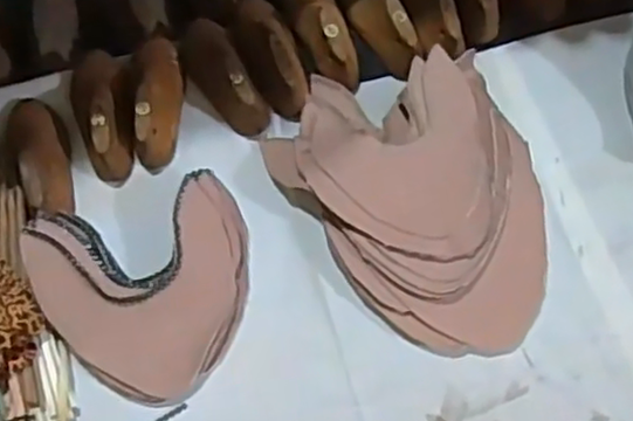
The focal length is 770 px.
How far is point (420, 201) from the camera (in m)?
0.64
